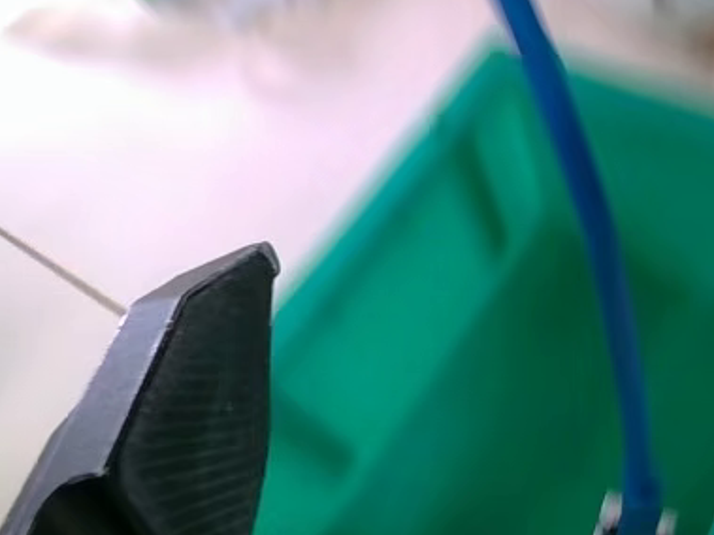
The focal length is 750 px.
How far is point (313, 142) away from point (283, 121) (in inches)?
0.94

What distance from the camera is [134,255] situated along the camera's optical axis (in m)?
0.355

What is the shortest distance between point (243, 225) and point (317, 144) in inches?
1.98

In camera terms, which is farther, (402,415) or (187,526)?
(402,415)

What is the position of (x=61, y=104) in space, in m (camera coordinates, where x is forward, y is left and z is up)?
(0.434, 0.169, 0.094)

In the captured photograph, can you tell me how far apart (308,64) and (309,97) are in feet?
0.068

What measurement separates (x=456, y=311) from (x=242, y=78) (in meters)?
0.207

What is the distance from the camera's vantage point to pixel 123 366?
74 millimetres

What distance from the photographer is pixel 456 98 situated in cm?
20.7

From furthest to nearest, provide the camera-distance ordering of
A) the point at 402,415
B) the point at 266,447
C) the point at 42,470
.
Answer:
the point at 402,415 > the point at 266,447 > the point at 42,470

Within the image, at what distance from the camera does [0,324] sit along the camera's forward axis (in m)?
0.370

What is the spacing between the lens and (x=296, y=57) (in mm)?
376

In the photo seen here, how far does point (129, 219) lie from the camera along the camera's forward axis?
0.369 meters

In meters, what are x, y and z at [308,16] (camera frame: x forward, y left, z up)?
(0.385, 0.026, 0.132)

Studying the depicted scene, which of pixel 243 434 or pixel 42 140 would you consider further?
pixel 42 140

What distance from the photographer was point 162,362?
0.241 ft

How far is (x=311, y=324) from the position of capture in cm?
20.4
